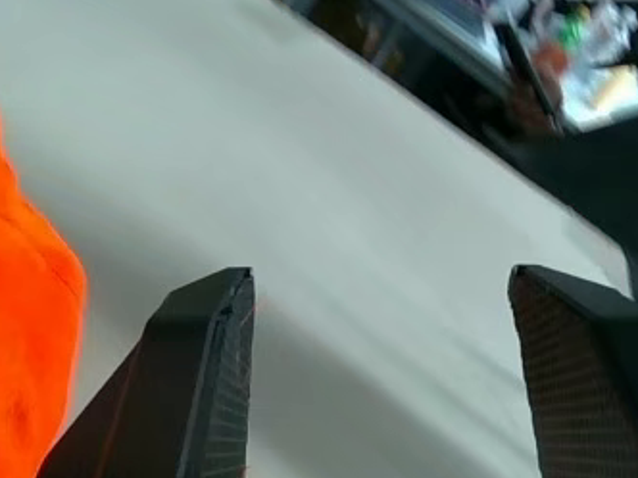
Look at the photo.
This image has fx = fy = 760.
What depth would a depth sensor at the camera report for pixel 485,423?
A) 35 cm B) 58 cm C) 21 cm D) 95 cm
A
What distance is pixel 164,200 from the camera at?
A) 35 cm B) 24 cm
A
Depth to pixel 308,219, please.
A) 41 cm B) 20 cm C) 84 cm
A
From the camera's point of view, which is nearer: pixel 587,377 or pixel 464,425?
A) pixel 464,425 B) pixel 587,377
B
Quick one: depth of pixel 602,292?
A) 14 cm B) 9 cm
B
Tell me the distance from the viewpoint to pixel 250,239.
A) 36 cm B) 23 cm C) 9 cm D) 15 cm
A
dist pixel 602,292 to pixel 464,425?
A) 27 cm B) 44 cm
A
